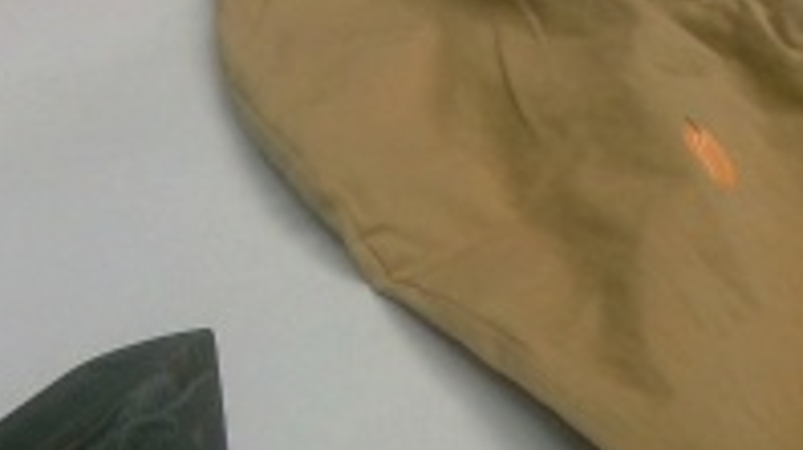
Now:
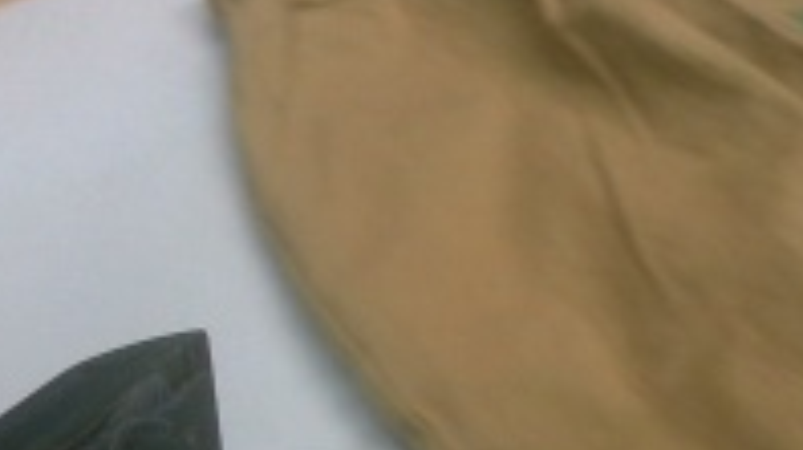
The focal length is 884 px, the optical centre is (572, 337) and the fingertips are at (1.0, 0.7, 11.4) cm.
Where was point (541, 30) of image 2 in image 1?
out of view
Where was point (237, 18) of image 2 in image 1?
out of view
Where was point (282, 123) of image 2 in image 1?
[255, 33]
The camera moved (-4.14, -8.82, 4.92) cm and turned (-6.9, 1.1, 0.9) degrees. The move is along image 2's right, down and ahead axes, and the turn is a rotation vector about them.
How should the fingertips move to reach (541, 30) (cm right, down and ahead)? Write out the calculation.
Same point in image 1: out of view, so can't triangulate
Depth by eye: about 28.0 cm
Right of the camera = (x - centre x) * depth / focal length = (541 - 572) * 28.0 / 884 = -1.0 cm
Down from the camera = (y - centre y) * depth / focal length = (30 - 337) * 28.0 / 884 = -9.7 cm
From the fingertips = (right, down, depth) - fingertips = (-1.0, -9.7, 28.0) - (1.0, 0.7, 11.4) = (-2.0, -10.4, 16.6) cm
Between the fingers? no
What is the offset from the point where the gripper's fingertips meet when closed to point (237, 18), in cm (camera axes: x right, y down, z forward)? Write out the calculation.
Same point in image 1: out of view, so can't triangulate
Depth by eye: about 28.9 cm
Right of the camera = (x - centre x) * depth / focal length = (237 - 572) * 28.9 / 884 = -11.0 cm
Down from the camera = (y - centre y) * depth / focal length = (18 - 337) * 28.9 / 884 = -10.4 cm
From the fingertips = (right, down, depth) - fingertips = (-11.0, -10.4, 28.9) - (1.0, 0.7, 11.4) = (-12.0, -11.1, 17.5) cm
Between the fingers? no
